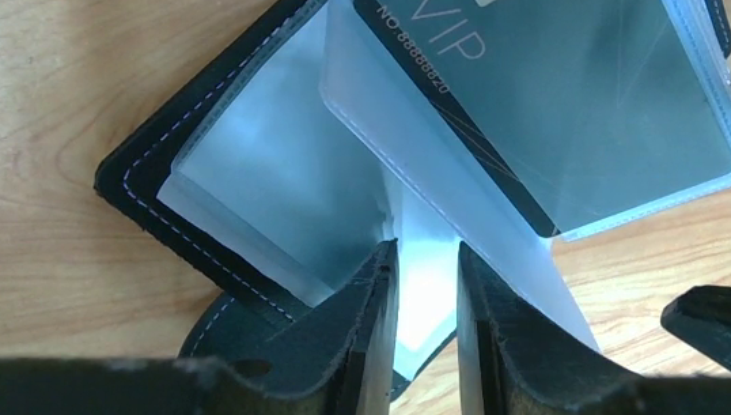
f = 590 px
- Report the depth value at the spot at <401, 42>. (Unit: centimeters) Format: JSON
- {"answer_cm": 12.7}
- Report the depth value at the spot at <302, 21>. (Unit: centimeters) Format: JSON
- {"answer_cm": 11.9}
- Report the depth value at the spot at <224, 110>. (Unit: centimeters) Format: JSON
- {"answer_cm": 11.7}
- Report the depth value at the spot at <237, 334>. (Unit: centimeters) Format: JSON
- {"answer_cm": 14.3}
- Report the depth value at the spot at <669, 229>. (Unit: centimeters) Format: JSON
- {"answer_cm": 20.3}
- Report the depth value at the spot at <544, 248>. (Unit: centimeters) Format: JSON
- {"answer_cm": 16.5}
